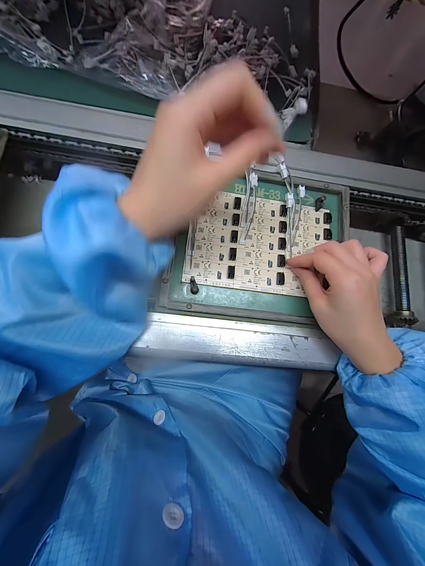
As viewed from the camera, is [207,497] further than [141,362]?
No

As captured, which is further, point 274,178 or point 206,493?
point 274,178

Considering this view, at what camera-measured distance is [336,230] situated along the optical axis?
30.0 cm

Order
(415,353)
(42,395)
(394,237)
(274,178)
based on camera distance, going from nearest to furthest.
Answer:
(415,353) → (42,395) → (274,178) → (394,237)

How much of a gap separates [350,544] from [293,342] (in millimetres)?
213

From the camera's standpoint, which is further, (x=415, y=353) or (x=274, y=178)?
(x=274, y=178)

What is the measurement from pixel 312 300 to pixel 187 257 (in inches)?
6.17

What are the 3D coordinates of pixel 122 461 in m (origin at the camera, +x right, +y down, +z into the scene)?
(-0.093, 0.185, 0.224)

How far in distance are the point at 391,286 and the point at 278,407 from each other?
0.32 metres

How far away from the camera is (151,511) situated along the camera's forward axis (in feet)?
0.62

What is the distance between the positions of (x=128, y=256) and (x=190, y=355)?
0.469 ft

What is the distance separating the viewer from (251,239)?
28.8 cm

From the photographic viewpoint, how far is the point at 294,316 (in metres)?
0.27

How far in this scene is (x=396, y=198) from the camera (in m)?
0.33

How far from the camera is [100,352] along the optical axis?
0.21m

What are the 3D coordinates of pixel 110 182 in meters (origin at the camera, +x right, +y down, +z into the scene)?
(-0.081, -0.080, 0.172)

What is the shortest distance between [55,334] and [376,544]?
376 millimetres

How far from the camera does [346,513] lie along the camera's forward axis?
252mm

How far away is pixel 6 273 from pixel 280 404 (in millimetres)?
480

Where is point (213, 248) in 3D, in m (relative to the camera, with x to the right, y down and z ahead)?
(0.001, -0.044, 0.280)

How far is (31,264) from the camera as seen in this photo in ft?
0.52

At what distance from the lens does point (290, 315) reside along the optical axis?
267 millimetres

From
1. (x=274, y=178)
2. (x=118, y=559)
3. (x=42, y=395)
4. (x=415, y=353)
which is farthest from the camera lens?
(x=274, y=178)
